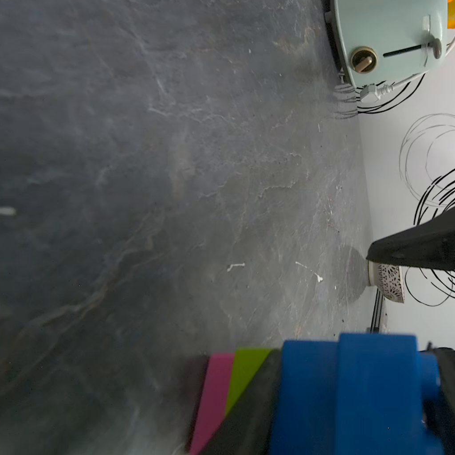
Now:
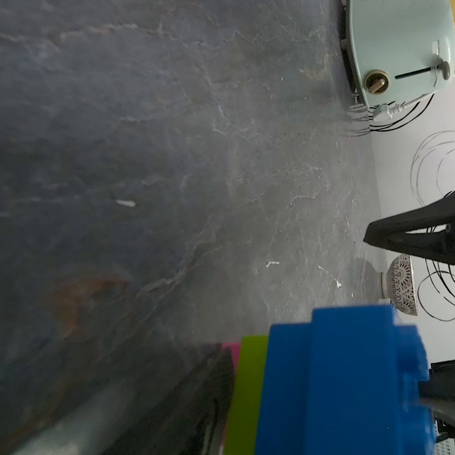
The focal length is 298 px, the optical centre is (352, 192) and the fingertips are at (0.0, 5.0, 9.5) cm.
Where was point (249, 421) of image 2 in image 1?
out of view
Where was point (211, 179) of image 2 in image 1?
[145, 172]
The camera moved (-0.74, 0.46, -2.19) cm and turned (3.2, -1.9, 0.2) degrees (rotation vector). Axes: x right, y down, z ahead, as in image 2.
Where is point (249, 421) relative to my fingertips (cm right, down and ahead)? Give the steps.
Match in image 1: out of view, so can't triangulate
Depth ≈ 8.9 cm
Right of the camera ≈ -3.1 cm
Down from the camera ≈ 6.4 cm
Offset = (right, down, depth) - fingertips = (-3.1, 6.4, 8.9) - (0.0, 5.0, 9.5) = (-3.1, 1.4, -0.6) cm
Between the fingers? maybe
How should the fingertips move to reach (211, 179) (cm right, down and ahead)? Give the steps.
Match in image 1: (145, 172)
Lens distortion: small
Without the rotation = (145, 172) rotated by (-3.2, 1.9, -0.2) degrees = (160, 190)
Parallax in x = 160 - 211 = -51 px
Pixels from centre = 160 - 352 = -192 px
Depth = (focal length * move right - pixels from centre * move ahead) / parallax = (298 * (-0.74) - (-192) * (-2.19)) / (-51) = (-220.52 - 420.48) / (-51) = -641 / (-51) = 12.6 cm
Right of the camera = (x - centre x) * depth / focal length = (211 - 352) * 12.6 / 298 = -6.0 cm
Down from the camera = (y - centre y) * depth / focal length = (179 - 192) * 12.6 / 298 = -0.5 cm
Offset = (right, down, depth) - fingertips = (-6.0, -0.5, 12.6) - (0.0, 5.0, 9.5) = (-6.0, -5.5, 3.1) cm
Between the fingers? no
